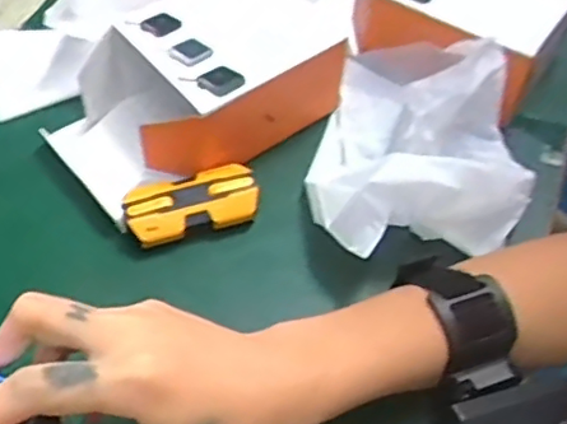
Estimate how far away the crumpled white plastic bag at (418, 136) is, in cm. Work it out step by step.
Endpoints: (305, 176), (534, 176)
Real span ≈ 13.7 cm
Apparent span = 534 − 305 = 229 px
Focal length ≈ 720 px
Distance from the camera = focal length × real span / apparent span = 720 × 13.7 / 229 = 43.1 cm
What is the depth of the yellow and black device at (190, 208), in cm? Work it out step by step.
Endpoints: (124, 223), (260, 188)
Real span ≈ 8.3 cm
Apparent span = √((260 − 124)² + (223 − 188)²) = 140 px
Distance from the camera = focal length × real span / apparent span = 720 × 8.3 / 140 = 42.7 cm
